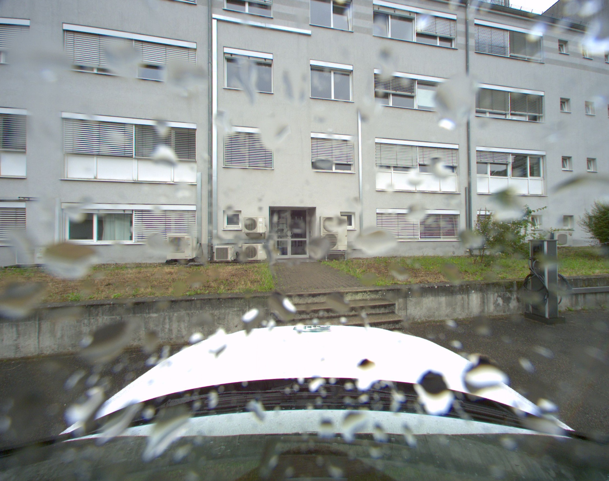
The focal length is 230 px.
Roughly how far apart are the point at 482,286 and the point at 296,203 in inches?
260

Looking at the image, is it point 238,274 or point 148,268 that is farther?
point 148,268

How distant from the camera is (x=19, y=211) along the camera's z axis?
7.68 m

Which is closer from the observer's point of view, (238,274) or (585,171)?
(238,274)

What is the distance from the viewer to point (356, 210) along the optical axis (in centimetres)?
972

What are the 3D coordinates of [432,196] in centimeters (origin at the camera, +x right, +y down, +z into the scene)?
(563, -190, 1041)

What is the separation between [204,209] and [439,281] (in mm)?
7940

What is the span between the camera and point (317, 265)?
7.37m

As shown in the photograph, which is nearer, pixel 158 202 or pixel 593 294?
pixel 593 294

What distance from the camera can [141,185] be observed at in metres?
8.22

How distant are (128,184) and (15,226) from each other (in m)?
3.68

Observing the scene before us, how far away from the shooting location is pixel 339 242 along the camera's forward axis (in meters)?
8.95

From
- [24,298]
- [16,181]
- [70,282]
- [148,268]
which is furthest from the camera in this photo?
[16,181]

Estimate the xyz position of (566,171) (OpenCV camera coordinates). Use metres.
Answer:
(13.50, -3.49, 11.94)

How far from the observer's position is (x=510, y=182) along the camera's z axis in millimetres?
11423

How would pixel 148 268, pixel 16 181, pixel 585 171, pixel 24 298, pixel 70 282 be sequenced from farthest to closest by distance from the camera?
pixel 585 171
pixel 16 181
pixel 148 268
pixel 70 282
pixel 24 298

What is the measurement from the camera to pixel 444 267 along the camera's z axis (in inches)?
245

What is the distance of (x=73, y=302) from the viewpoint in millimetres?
3318

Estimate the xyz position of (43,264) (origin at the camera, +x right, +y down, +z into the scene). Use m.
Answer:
(-8.53, 0.79, 7.34)

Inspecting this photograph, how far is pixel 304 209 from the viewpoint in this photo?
36.2 ft

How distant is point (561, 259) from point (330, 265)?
8.00 metres

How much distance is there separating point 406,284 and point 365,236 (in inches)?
220

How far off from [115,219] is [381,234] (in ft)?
34.3
